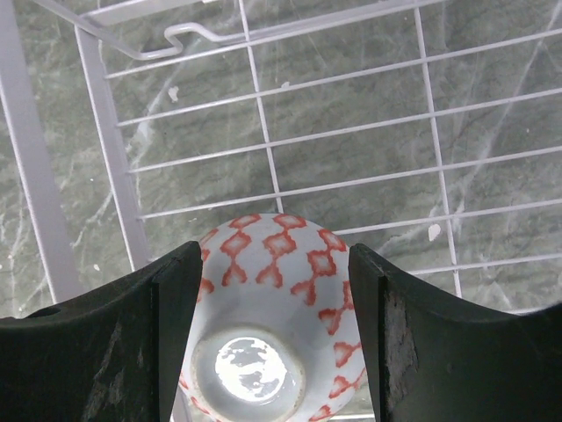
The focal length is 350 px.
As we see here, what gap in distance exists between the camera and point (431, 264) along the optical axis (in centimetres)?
22.4

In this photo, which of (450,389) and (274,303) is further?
(274,303)

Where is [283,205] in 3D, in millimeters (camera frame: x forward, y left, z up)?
(230, 3, 2)

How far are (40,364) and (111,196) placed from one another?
0.218 metres

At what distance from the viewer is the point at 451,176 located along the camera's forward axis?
21.6 centimetres

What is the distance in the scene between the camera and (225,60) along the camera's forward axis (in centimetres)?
22.6

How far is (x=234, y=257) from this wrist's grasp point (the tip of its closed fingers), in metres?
0.022

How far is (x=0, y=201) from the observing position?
26.2 cm

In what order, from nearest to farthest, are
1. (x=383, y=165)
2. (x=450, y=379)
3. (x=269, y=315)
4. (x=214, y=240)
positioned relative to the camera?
(x=450, y=379) → (x=269, y=315) → (x=214, y=240) → (x=383, y=165)

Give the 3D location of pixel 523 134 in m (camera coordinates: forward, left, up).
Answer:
(0.207, -0.143, 0.044)

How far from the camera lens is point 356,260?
137 mm

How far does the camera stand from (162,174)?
241 millimetres

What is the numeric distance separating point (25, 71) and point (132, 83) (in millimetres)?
101

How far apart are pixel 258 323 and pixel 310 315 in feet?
0.072

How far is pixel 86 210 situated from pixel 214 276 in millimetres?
157

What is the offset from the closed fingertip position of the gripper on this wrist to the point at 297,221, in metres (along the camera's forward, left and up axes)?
(0.025, -0.008, 0.010)

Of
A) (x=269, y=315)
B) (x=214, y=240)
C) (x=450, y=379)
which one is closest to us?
(x=450, y=379)

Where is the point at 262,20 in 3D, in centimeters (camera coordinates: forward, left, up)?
(21.9, 1.6, 12.0)

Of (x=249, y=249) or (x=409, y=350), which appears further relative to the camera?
(x=249, y=249)

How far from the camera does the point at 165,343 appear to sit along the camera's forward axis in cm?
10.1

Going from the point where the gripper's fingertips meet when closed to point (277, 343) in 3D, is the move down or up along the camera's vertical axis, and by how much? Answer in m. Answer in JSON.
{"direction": "down", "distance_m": 0.036}

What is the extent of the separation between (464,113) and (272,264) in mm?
154

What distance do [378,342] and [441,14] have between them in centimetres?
19.7

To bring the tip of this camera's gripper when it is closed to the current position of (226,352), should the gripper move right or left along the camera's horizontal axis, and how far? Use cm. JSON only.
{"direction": "left", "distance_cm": 2.1}

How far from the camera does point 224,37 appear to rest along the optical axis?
0.222 m

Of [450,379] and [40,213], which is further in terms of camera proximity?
[40,213]

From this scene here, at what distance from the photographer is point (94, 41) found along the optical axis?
0.605 ft
